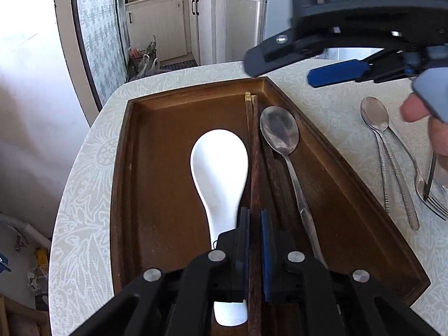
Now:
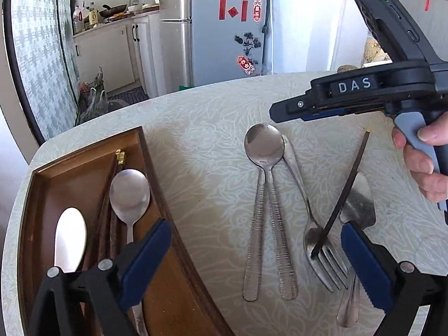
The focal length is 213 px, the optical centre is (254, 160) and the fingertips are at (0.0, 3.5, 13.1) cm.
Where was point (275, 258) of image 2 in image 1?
[401, 198]
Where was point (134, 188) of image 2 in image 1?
[288, 122]
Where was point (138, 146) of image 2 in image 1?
[264, 93]
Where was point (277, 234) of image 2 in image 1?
[400, 181]
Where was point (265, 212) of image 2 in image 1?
[387, 164]
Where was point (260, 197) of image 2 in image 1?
[381, 152]
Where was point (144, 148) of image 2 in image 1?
[280, 93]
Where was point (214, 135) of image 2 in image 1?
[329, 100]
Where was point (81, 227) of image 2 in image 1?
[240, 148]
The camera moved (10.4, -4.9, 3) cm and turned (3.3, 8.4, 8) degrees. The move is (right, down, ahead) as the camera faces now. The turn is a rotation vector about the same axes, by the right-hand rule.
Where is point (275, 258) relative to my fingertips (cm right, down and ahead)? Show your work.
Match in image 1: (401, 198)
Lens distortion: too large to triangulate
Depth: about 15.3 cm
Right of the camera: about 1.6 cm
Down from the camera: about 7.7 cm
Offset = (right, down, depth) - fingertips = (1.6, 7.7, 15.3) - (0.0, 3.5, 13.1) = (1.6, 4.2, 2.2) cm
If I closed now, would that point be between the fingertips? no
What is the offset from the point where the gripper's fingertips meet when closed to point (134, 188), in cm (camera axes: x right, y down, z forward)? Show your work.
Match in image 1: (288, 122)
Lens distortion: too large to triangulate
Depth: about 16.4 cm
Right of the camera: about -10.5 cm
Down from the camera: about 2.4 cm
Offset = (right, down, depth) - fingertips = (-10.5, 2.4, 16.4) - (0.0, 3.5, 13.1) = (-10.5, -1.1, 3.3) cm
If I closed now, would that point be between the fingertips? no
